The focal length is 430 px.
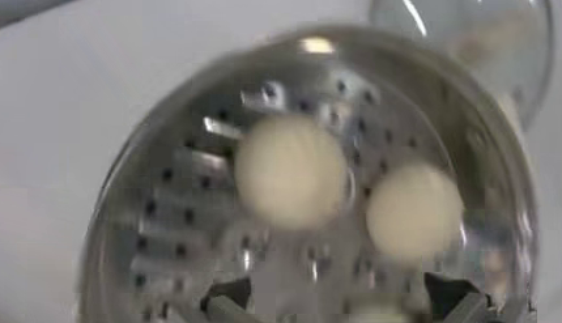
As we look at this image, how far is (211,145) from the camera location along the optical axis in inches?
11.32

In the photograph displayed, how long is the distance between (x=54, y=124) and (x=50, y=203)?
0.069 m

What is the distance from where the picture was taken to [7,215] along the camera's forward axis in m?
0.388

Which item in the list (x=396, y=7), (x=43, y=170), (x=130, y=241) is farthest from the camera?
(x=396, y=7)

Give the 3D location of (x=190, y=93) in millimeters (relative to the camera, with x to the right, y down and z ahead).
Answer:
(-43, -32, 215)

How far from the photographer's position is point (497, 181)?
30.4 centimetres

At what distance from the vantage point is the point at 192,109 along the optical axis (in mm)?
280

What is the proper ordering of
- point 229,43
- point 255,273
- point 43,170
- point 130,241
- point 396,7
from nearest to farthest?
point 130,241, point 255,273, point 43,170, point 229,43, point 396,7

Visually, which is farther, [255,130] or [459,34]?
[459,34]

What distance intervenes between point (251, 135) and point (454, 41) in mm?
361

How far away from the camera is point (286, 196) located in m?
0.256

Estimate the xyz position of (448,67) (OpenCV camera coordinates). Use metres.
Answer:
(0.105, -0.059, 0.263)

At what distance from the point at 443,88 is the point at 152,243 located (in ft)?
0.713

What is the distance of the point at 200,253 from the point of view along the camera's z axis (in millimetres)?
289

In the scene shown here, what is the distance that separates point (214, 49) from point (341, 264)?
0.247 metres

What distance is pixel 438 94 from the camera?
0.299 meters

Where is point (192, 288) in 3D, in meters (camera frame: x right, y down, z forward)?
(-0.058, 0.084, 0.288)

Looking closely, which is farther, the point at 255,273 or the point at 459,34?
the point at 459,34

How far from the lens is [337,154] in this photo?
27.1 cm

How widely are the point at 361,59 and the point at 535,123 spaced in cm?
41.5

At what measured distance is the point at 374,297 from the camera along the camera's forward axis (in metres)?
0.329

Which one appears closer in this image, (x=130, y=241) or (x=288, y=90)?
(x=130, y=241)

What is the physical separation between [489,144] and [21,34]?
1.273ft
